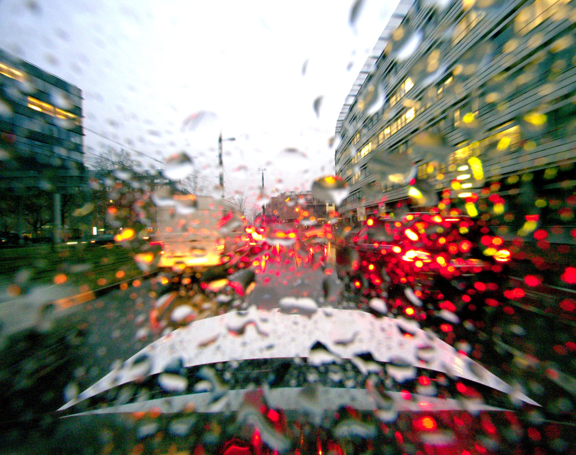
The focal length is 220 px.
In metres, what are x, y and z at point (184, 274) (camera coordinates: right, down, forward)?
(-3.00, 1.33, 5.99)

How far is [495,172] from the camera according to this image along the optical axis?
12793 millimetres

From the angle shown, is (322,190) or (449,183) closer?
(449,183)

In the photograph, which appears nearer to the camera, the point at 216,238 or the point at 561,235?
the point at 216,238

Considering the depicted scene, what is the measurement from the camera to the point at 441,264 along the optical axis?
9.96 ft

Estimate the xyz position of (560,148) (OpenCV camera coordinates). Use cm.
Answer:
(1398, -398, 1124)

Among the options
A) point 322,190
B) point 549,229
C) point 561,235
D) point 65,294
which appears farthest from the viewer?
point 322,190

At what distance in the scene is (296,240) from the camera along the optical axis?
21.7 meters

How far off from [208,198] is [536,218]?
18337 mm

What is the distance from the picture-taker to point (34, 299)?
6.97 ft

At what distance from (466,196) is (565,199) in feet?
15.6

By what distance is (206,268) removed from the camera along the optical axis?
19.8 feet

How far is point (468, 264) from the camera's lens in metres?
2.88

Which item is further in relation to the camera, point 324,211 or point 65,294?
point 324,211

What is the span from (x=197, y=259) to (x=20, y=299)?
13.3 feet

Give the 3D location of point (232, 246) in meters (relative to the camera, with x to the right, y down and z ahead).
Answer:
(-1.85, 0.63, 6.72)

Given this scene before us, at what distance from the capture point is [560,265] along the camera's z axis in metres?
7.65

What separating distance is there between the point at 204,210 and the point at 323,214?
168ft

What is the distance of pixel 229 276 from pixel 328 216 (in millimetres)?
51298

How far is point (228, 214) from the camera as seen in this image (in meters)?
7.03

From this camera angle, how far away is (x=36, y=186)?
64.1ft

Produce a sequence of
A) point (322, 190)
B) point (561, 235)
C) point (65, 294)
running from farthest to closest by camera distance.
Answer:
point (322, 190)
point (561, 235)
point (65, 294)

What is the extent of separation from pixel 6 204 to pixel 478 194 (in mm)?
29662
